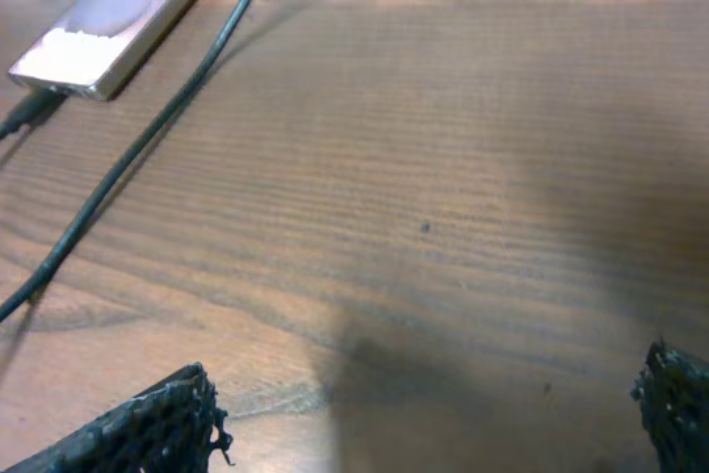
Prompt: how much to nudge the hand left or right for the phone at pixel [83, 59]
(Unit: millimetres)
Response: Just about 178 millimetres left.

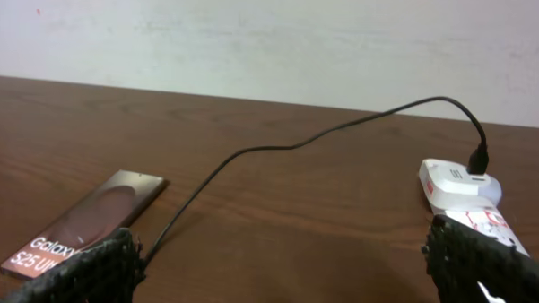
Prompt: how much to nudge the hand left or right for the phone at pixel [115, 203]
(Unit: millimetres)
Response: Just about 192 millimetres left.

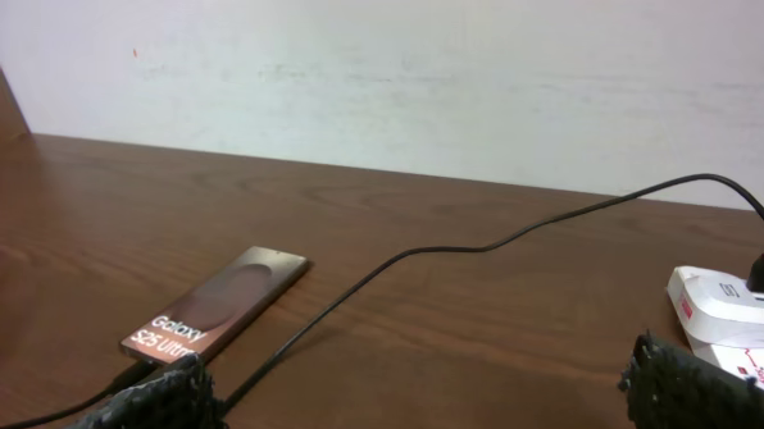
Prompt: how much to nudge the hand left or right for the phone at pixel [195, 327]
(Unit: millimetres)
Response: Just about 175 millimetres left.

